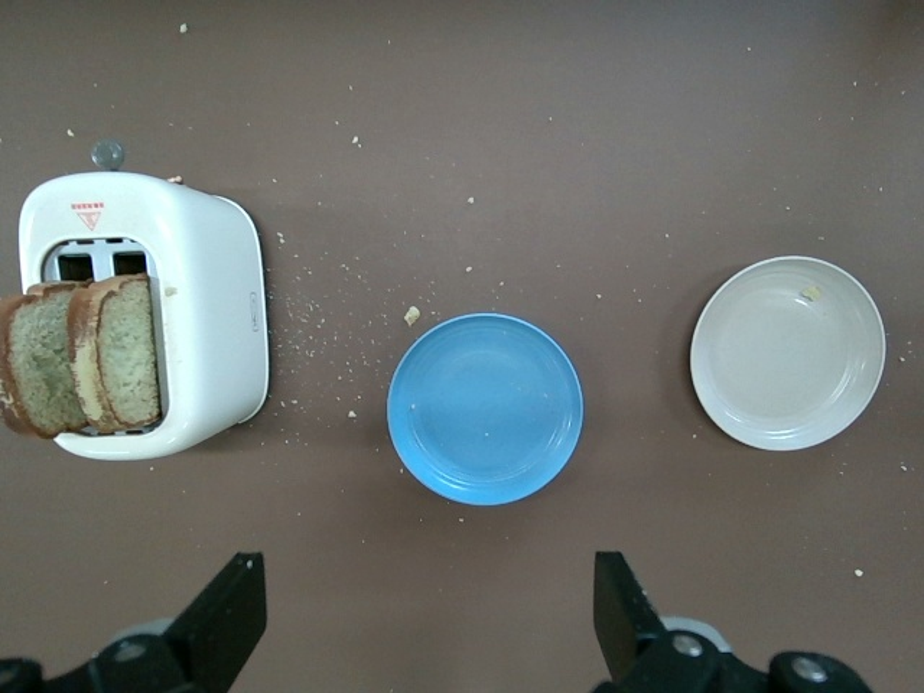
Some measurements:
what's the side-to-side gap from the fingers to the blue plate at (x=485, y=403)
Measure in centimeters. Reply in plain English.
2.9 centimeters to the right, more or less.

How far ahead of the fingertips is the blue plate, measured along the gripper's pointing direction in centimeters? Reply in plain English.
41.9 centimeters along the approach axis.

